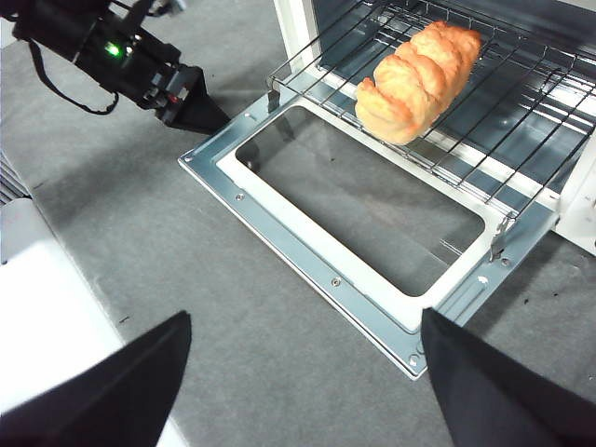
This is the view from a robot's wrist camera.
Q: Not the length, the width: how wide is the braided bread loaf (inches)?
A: 2.2 inches
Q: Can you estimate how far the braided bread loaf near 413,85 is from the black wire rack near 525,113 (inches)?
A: 6.2 inches
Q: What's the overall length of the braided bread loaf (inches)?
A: 4.1 inches
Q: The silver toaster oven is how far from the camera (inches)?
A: 15.0 inches
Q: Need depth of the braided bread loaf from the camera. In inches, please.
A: 11.5 inches
